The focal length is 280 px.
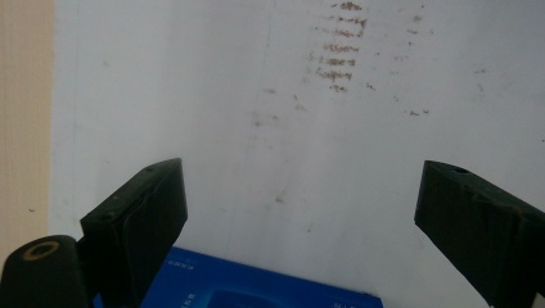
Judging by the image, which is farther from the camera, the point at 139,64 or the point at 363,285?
the point at 363,285

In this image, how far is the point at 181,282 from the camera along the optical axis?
24.9 cm

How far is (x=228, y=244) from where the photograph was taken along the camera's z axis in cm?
28.7

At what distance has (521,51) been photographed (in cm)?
22.1

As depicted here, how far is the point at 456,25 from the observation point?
0.222 metres

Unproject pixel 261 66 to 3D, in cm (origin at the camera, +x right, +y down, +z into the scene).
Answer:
(-1.0, -7.8, 24.6)

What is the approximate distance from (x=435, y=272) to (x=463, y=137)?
13.2 cm

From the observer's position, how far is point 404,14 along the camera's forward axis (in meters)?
0.224

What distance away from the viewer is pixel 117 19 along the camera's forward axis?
25.2cm

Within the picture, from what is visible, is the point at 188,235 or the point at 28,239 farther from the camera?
the point at 28,239

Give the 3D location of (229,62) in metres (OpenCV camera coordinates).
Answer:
(-0.039, -0.082, 0.248)

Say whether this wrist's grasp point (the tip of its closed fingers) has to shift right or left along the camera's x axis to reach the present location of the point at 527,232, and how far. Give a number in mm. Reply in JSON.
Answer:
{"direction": "right", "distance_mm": 44}

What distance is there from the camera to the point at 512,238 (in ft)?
0.199

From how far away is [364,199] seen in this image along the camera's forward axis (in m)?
0.260

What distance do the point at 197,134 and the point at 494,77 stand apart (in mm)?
260

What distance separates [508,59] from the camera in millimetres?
223

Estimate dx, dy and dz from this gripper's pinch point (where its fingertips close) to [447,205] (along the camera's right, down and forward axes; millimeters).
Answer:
(41, 7, -33)

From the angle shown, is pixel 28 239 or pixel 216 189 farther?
pixel 28 239

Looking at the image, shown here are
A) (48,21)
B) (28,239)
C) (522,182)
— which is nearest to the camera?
(522,182)

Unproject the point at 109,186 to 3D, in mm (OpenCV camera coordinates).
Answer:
(-170, 34, 289)

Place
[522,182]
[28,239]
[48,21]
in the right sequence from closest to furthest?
[522,182]
[48,21]
[28,239]

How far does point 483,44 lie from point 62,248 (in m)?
0.291

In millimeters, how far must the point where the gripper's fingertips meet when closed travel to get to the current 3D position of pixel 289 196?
158

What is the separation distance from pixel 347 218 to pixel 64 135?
29.6 cm

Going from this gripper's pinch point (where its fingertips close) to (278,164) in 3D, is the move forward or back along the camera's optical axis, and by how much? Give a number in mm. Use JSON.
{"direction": "forward", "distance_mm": 149}

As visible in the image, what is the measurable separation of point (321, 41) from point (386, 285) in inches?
9.48

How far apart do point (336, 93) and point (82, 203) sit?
0.285 meters
